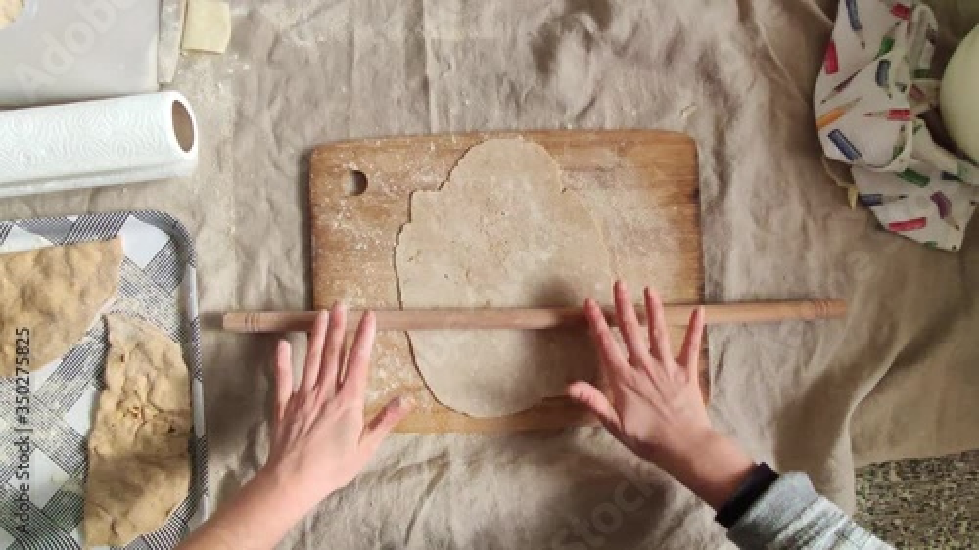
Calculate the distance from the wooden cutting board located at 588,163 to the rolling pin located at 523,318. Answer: Just about 0.5 feet.
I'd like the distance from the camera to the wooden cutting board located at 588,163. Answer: Looks like 4.1 feet.
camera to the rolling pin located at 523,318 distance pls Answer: 4.0 feet.
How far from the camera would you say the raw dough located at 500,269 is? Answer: Its depth is about 4.1 feet.
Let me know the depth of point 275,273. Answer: It's roughly 4.2 feet from the lens.
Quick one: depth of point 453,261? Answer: Maybe 4.1 feet.
